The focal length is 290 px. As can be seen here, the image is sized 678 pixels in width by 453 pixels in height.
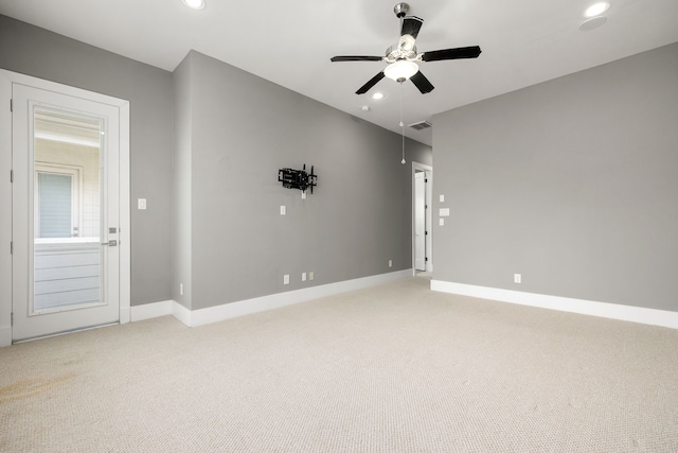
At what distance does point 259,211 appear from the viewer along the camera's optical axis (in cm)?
379

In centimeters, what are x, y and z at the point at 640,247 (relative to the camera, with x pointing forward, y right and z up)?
(329, 345, -24)

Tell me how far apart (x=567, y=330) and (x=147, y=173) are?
5063mm

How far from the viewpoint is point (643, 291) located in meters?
3.26

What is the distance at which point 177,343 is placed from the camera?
8.96 feet

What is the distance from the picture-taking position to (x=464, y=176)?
15.4ft

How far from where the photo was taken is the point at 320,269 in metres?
4.52

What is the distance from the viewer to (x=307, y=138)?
4.37 metres

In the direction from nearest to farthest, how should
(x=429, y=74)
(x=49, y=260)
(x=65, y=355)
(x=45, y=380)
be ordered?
(x=45, y=380)
(x=65, y=355)
(x=49, y=260)
(x=429, y=74)

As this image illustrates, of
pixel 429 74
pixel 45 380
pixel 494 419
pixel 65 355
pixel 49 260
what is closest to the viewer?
pixel 494 419

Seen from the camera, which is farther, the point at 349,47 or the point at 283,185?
the point at 283,185

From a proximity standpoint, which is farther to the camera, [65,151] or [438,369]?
[65,151]

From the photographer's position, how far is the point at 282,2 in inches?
99.8

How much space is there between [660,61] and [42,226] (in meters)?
6.80

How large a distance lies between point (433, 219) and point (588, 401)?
11.4ft

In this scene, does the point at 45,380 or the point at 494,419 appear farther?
the point at 45,380

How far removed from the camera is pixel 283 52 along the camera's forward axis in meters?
3.27

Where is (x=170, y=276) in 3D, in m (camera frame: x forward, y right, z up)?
(3.62, -2.13, -0.63)

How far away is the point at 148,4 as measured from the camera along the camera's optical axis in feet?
8.38

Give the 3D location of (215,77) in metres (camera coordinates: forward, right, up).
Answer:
(3.37, -1.45, 1.74)

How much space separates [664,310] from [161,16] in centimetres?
600

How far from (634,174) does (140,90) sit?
5884 millimetres

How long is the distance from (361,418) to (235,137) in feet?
10.6
